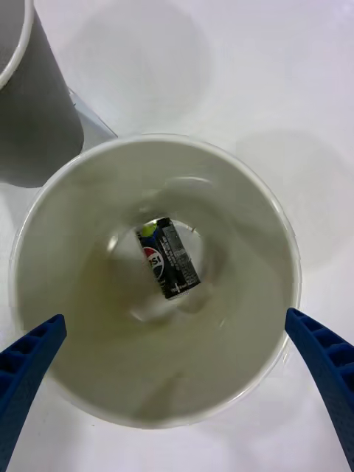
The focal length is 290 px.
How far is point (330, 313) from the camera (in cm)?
43.2
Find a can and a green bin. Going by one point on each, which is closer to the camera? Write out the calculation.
Can: pixel (167, 258), depth ≈ 37.7 cm
Green bin: pixel (243, 184), depth ≈ 23.0 cm
Depths: 23.0 < 37.7
Closer: green bin
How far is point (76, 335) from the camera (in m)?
0.255
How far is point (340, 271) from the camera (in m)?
0.439
